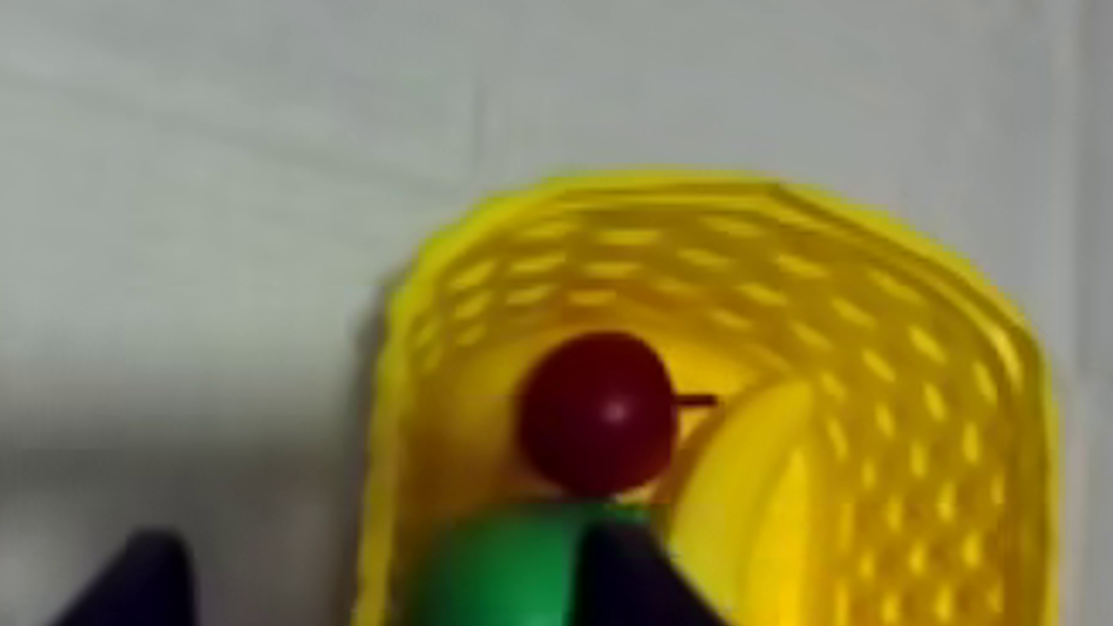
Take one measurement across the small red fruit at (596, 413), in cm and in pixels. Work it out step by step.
True span: about 4.4 cm
Endpoints: (519, 413), (675, 413)
Span in the image = 675 - 519 = 156 px
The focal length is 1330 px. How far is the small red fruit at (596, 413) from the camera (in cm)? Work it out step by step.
Depth = focal length * true span / span in the image = 1330 * 4.4 / 156 = 37.5 cm
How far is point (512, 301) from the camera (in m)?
0.362
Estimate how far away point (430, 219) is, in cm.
41.0
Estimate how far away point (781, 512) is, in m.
0.395
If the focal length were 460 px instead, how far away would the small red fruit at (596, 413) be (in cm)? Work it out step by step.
Depth = focal length * true span / span in the image = 460 * 4.4 / 156 = 13.0 cm
